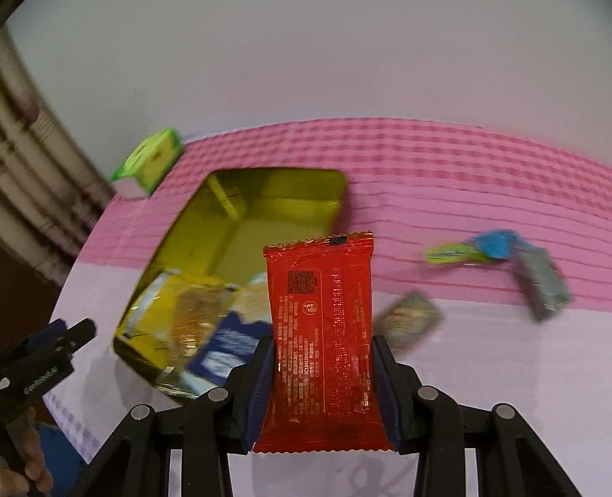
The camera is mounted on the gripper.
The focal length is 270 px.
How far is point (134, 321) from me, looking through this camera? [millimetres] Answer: About 207mm.
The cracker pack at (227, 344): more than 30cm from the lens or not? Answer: No.
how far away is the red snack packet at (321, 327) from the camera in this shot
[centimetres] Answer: Around 10.5cm.
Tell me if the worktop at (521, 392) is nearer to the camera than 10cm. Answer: No.
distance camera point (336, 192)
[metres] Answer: About 0.265m from the camera.
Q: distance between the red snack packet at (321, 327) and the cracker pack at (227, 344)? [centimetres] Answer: ~9.7cm
